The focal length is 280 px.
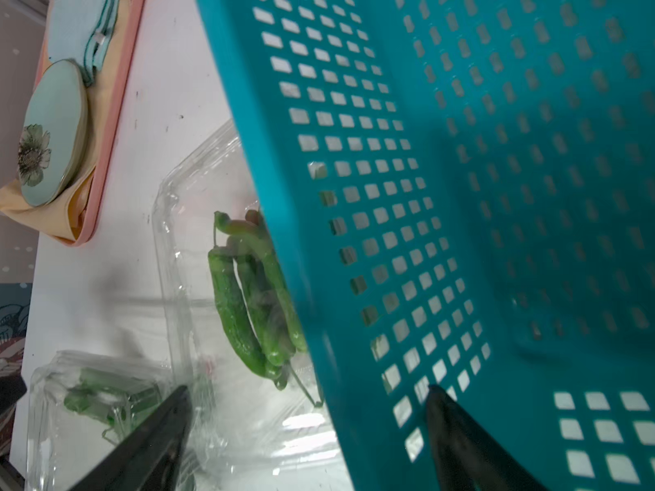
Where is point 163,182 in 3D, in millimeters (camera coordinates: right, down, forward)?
(-177, -63, 282)

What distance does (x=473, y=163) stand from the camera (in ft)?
0.512

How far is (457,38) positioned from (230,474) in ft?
1.046

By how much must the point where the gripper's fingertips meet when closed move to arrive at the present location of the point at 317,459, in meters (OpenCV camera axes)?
(-0.001, 0.087, 0.094)

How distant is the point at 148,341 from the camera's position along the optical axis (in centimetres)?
27.0

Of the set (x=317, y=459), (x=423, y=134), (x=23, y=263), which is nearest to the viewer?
(x=423, y=134)

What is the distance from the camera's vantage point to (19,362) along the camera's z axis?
0.440 meters

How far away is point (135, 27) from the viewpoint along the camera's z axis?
1.065 ft

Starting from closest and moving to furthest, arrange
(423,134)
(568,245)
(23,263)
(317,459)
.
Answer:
1. (568,245)
2. (423,134)
3. (317,459)
4. (23,263)

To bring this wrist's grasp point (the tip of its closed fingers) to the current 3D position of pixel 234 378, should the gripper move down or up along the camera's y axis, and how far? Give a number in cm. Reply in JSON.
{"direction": "down", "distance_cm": 5.2}

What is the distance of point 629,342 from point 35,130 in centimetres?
68.3

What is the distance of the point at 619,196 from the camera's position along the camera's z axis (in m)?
0.130

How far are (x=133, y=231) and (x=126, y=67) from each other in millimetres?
198

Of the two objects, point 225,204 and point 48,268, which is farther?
point 48,268

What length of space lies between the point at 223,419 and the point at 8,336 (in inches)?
19.67

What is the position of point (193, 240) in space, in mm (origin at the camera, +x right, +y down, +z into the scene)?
(-129, -4, 256)

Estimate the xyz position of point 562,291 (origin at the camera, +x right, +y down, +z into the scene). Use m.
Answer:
(0.113, 0.021, 0.143)

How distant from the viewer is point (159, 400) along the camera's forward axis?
0.813ft

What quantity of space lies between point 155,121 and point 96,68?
166 millimetres

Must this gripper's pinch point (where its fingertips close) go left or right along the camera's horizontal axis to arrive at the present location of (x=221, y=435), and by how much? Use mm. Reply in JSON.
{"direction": "left", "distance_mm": 82}

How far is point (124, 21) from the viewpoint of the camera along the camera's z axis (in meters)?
0.330

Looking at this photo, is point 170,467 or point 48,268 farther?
point 48,268

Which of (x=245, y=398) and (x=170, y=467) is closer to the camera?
(x=170, y=467)

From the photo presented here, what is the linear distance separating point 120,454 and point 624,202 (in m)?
0.200

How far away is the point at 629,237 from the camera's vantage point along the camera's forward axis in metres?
0.130

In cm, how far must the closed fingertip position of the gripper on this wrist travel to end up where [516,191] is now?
13.8

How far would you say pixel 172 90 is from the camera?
28.9 cm
